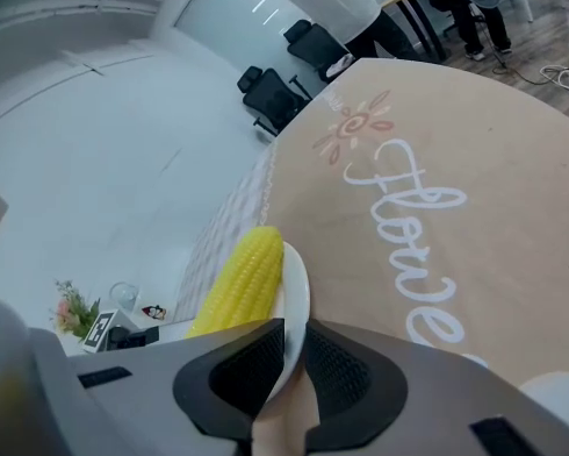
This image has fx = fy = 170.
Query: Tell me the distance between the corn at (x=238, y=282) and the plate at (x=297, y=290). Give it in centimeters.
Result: 4.5
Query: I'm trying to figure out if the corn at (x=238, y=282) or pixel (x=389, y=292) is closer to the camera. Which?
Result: pixel (x=389, y=292)
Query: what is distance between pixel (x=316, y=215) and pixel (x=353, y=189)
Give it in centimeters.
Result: 3.9
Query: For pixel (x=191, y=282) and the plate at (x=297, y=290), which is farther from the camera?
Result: pixel (x=191, y=282)
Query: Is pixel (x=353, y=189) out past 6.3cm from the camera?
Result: Yep
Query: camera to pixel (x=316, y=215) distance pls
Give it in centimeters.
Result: 15.0
